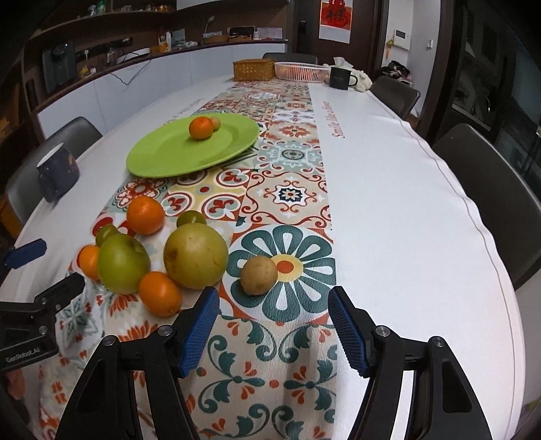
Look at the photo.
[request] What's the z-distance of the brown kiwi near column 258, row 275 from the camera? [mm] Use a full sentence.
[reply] From the viewpoint of this photo, the brown kiwi near column 258, row 275 is 139 millimeters away.
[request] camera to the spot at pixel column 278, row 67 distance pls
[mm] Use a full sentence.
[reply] The scene depth at the spot at pixel column 278, row 67 is 719 millimeters.
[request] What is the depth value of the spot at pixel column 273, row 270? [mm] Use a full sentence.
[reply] The estimated depth of the spot at pixel column 273, row 270 from the camera is 143 millimeters.
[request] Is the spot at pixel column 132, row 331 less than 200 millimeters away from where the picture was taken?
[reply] yes
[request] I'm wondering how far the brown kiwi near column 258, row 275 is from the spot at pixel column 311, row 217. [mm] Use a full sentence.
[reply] The segment joining the spot at pixel column 311, row 217 and the brown kiwi near column 258, row 275 has a length of 92 millimeters.
